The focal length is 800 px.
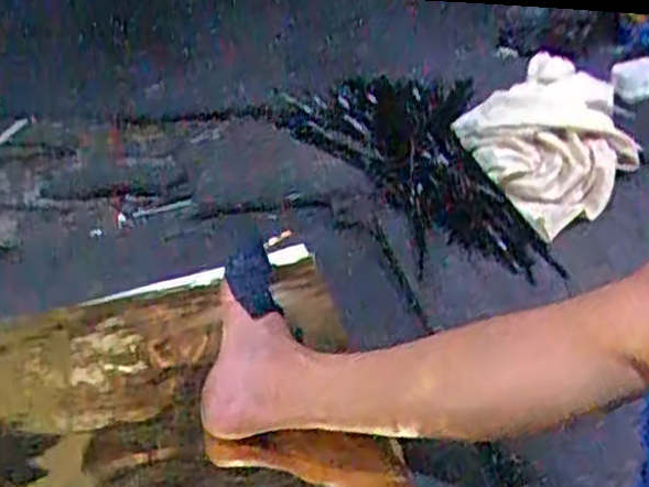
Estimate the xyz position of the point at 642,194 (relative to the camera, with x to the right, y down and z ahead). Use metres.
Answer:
(0.426, -0.066, 1.074)

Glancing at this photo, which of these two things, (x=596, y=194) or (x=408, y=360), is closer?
(x=408, y=360)

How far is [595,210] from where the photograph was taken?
1.053 meters

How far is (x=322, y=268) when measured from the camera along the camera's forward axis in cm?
101.5

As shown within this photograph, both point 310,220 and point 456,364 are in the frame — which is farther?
point 310,220

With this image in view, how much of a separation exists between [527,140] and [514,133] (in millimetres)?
21

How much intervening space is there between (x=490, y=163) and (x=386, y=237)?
0.559 feet

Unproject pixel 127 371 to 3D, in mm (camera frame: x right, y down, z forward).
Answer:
(-209, 136, 844)

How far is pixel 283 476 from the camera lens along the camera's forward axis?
2.475 ft

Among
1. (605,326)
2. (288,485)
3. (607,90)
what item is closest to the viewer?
(605,326)

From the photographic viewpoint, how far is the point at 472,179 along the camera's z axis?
108.4 cm

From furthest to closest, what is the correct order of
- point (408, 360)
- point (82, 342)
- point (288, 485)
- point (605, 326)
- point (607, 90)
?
point (607, 90) → point (82, 342) → point (288, 485) → point (408, 360) → point (605, 326)

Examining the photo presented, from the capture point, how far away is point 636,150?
109.9 cm

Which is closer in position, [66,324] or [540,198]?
[66,324]

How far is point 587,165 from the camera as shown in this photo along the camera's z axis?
3.511ft

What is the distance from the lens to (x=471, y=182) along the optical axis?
1.096 meters

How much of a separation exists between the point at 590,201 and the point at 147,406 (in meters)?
0.619

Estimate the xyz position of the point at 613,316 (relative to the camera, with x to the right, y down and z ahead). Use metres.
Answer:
(0.220, 0.056, 0.611)

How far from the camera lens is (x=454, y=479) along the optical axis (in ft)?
2.216

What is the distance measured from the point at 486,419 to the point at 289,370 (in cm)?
18.4

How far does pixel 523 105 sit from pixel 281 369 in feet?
1.947

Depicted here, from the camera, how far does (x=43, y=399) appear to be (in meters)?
0.827

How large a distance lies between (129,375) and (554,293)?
0.531 metres
